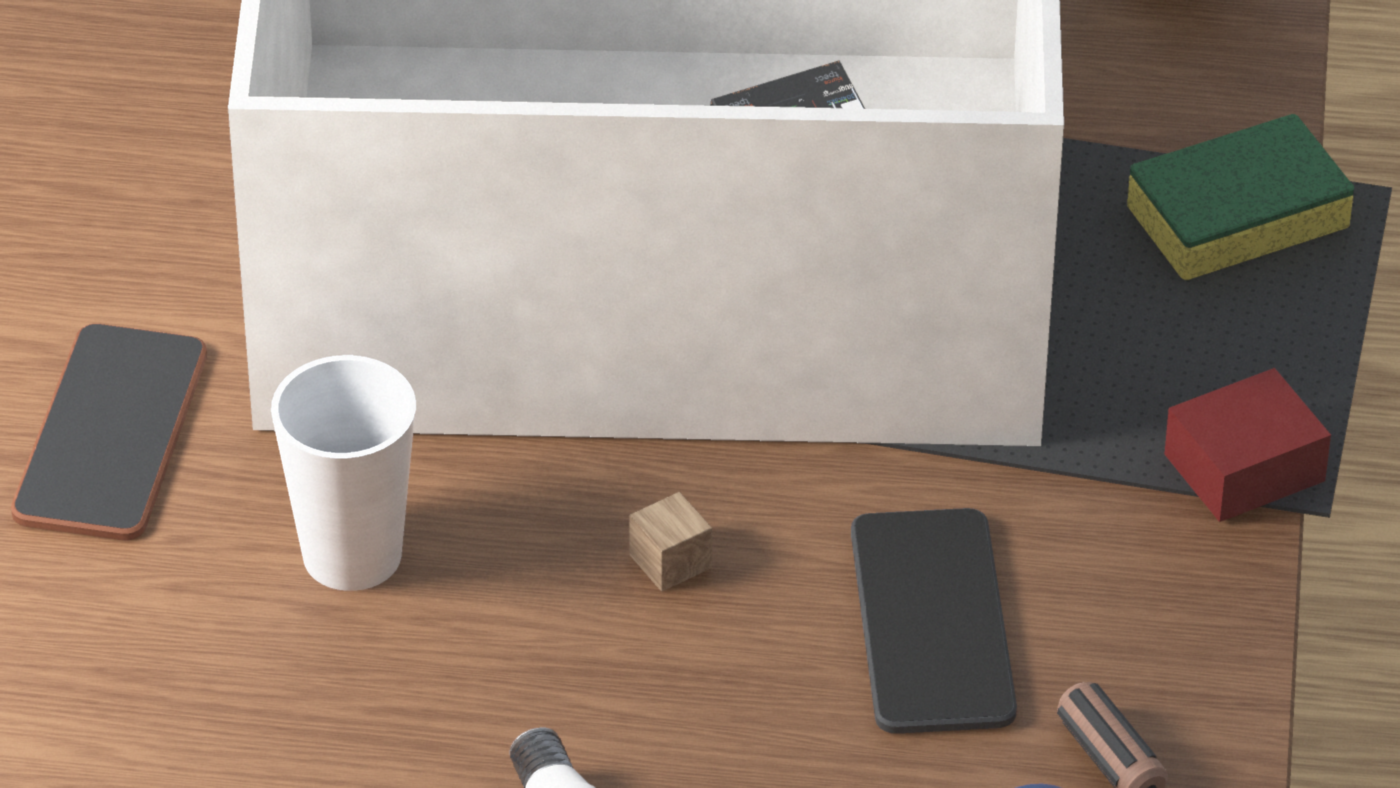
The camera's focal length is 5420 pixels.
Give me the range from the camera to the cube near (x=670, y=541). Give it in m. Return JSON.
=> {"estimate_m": 2.66}
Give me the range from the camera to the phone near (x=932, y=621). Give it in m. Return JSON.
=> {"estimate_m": 2.65}
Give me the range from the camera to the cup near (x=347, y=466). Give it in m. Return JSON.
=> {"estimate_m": 2.60}
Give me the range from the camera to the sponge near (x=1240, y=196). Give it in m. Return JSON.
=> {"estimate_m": 2.83}
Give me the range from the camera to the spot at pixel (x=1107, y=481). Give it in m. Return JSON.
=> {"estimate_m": 2.73}
